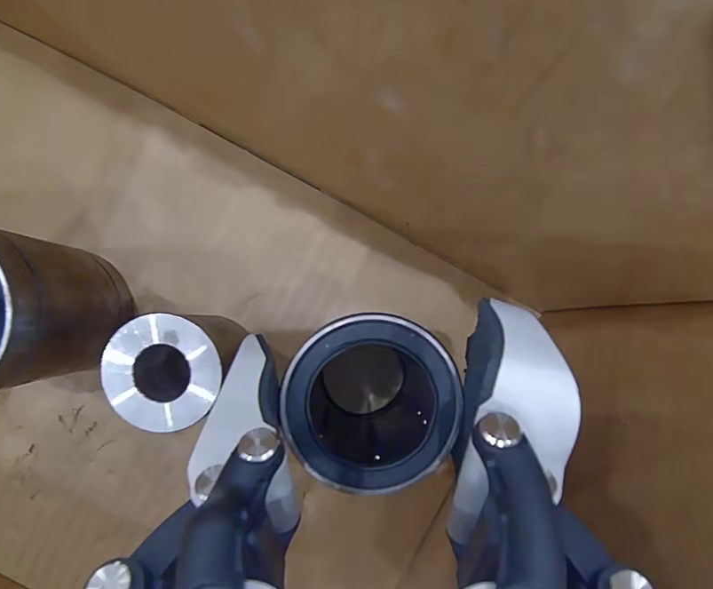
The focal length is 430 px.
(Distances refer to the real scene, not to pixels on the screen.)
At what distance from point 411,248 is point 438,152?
0.084 metres

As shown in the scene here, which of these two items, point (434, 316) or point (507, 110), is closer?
point (507, 110)

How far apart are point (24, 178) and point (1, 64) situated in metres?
0.051

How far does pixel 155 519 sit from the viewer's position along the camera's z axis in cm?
17.7

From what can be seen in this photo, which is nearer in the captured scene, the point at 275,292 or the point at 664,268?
the point at 664,268

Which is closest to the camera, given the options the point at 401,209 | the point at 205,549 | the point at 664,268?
the point at 205,549

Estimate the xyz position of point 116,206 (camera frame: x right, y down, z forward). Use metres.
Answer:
(-0.100, -0.036, 0.185)

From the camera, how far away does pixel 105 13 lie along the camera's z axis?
12.7 centimetres

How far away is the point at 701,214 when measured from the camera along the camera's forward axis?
0.229 feet

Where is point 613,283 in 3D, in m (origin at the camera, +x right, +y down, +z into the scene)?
(0.074, -0.003, 0.117)

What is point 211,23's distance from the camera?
0.336 ft

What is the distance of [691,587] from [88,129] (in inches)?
9.63

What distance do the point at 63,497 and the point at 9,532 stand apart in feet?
0.096

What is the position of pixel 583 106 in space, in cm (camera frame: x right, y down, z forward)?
(3.4, -2.9, 6.4)

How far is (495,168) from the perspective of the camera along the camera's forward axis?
0.096 meters

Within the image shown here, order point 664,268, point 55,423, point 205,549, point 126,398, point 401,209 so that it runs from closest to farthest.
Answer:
point 205,549
point 664,268
point 126,398
point 401,209
point 55,423

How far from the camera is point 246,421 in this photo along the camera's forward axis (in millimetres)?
97

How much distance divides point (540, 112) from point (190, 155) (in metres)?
0.156

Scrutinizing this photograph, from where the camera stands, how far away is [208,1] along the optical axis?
9.4 cm

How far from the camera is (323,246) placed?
185 millimetres

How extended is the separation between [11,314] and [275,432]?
7.9cm

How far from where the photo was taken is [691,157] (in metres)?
0.060

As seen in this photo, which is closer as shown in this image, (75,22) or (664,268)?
(664,268)
